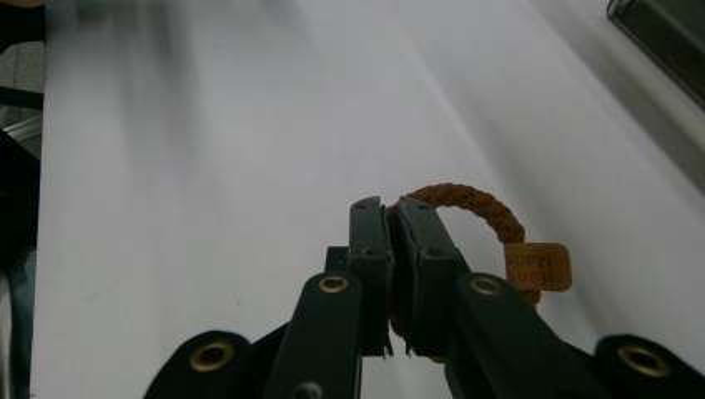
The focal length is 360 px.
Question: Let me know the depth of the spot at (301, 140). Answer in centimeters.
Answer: 19.2 centimeters.

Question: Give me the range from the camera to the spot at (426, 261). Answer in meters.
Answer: 0.072 meters.

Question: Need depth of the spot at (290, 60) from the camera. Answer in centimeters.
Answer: 21.7 centimeters.

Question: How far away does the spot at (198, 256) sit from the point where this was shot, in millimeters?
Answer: 176 millimeters.

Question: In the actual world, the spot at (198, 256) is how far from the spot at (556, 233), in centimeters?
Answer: 16.3 centimeters.

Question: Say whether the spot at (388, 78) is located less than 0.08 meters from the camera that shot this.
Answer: No.

